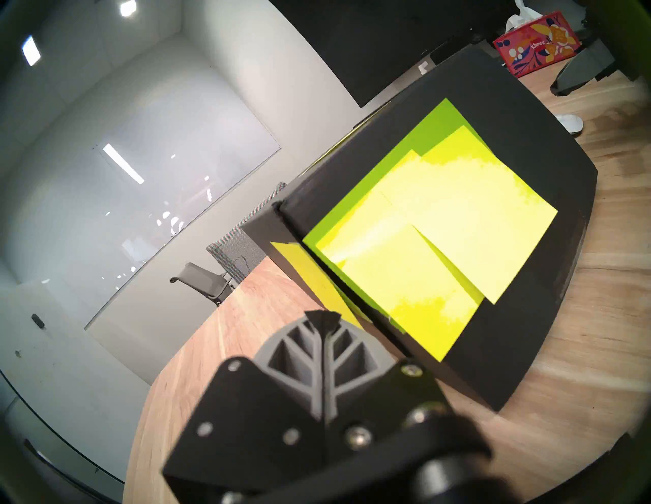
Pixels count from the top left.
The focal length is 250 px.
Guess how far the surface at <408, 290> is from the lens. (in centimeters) 10.9 cm
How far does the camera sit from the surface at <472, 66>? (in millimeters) 157 mm
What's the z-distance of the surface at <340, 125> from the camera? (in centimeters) 191.8 cm
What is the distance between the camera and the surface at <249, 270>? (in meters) 1.016 m
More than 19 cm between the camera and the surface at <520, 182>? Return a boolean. false
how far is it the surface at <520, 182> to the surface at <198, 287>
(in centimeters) 172.9 cm
